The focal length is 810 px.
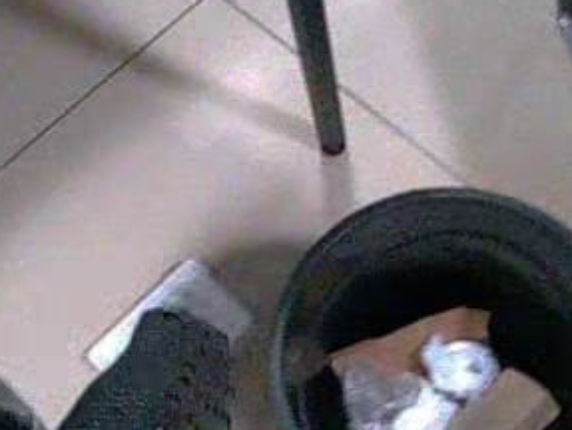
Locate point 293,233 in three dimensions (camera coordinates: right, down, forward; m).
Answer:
(0.009, 0.021, 0.864)

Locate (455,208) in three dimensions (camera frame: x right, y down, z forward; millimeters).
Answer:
(125, -5, 592)

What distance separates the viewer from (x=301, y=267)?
0.571 m

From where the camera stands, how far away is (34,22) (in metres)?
1.024

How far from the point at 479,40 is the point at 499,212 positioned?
16.06 inches

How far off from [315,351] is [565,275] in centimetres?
20.5

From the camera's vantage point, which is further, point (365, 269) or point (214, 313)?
point (214, 313)

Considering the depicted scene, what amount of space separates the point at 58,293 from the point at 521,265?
50.0 centimetres

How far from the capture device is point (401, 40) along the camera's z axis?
0.947 m

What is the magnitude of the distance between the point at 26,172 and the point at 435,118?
464 mm

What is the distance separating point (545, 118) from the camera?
2.879 feet

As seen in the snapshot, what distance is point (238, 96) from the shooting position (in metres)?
0.946

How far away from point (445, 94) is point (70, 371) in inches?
19.79

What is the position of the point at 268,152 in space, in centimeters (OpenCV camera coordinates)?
(-1.9, -6.9, 91.0)

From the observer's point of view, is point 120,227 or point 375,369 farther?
point 120,227

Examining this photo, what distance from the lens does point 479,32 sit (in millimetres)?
936

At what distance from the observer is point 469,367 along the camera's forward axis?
2.179 ft

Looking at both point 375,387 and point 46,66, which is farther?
point 46,66

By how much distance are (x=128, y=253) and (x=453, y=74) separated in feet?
1.354

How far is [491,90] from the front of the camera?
0.902m

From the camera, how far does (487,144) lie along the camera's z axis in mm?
875
